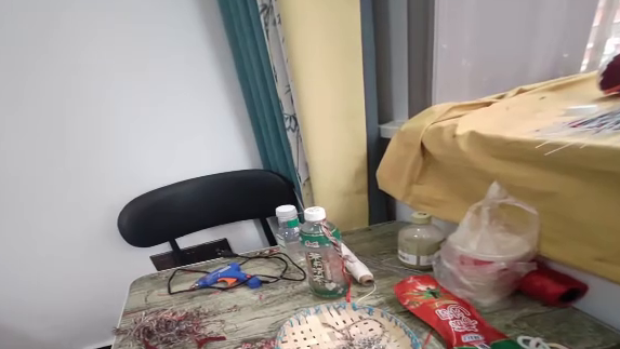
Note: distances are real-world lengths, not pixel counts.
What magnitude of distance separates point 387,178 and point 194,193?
0.465 meters

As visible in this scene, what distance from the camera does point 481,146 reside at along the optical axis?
1.788 feet

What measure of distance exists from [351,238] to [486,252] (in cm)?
35.2

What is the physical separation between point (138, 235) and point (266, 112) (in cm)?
51.8

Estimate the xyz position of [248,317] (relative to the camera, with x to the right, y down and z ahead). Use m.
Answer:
(-0.102, 0.327, 0.531)

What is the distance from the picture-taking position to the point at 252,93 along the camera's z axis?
0.848 m

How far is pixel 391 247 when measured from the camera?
0.757 metres

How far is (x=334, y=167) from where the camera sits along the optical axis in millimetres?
765

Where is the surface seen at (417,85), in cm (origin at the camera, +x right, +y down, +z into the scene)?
(17.1, -19.1, 68.7)

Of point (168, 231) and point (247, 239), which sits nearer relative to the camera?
point (168, 231)

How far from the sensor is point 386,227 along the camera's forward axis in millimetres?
875

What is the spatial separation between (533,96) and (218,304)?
707 millimetres

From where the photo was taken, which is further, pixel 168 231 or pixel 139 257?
pixel 139 257

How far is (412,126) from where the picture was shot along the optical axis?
26.23 inches

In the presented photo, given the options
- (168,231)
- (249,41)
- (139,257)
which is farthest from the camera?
(139,257)

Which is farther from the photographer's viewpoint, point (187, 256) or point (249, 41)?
point (187, 256)

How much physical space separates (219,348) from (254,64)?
28.69 inches

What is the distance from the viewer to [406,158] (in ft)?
2.208

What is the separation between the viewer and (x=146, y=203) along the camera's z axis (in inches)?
31.93

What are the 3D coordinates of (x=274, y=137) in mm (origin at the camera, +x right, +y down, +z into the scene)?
(-89, -113, 846)

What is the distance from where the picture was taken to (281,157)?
857mm

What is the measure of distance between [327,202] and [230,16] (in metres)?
0.547

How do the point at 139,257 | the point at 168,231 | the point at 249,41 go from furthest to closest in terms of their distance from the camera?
the point at 139,257 > the point at 168,231 > the point at 249,41
